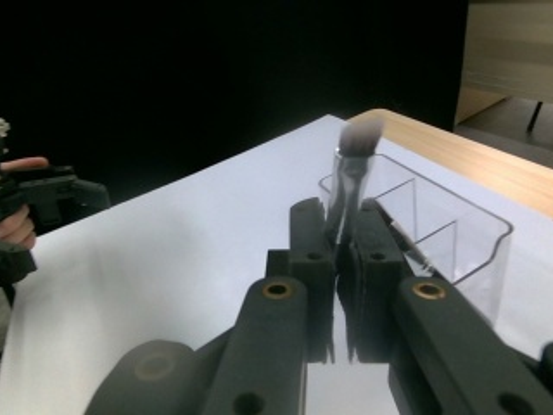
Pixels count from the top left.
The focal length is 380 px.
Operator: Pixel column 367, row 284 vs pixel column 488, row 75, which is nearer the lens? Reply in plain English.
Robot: Should be pixel column 367, row 284.
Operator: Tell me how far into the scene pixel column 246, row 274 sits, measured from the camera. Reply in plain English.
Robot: Somewhere near 14.8 in.
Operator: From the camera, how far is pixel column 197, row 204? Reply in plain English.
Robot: About 20.0 in.
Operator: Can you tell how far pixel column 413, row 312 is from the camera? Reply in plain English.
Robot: 2.5 in.
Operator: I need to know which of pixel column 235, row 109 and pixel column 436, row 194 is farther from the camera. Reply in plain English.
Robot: Pixel column 235, row 109, it's more distant.
